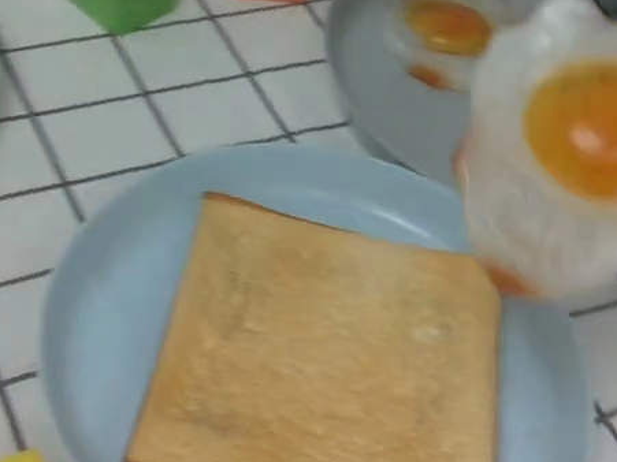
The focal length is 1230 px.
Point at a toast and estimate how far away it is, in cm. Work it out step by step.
Location: (320, 421)
Edge pixels: (163, 339), (497, 422)
Apparent span = √((497 - 163)² + (422 - 339)²) = 344 px
Physical span ≈ 11.6 cm
Distance = focal length · physical span / apparent span = 1230 · 11.6 / 344 = 41.5 cm
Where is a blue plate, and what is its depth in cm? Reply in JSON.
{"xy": [326, 186], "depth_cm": 50.7}
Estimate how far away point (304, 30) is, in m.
0.599
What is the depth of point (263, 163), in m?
0.499
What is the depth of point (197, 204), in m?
0.484
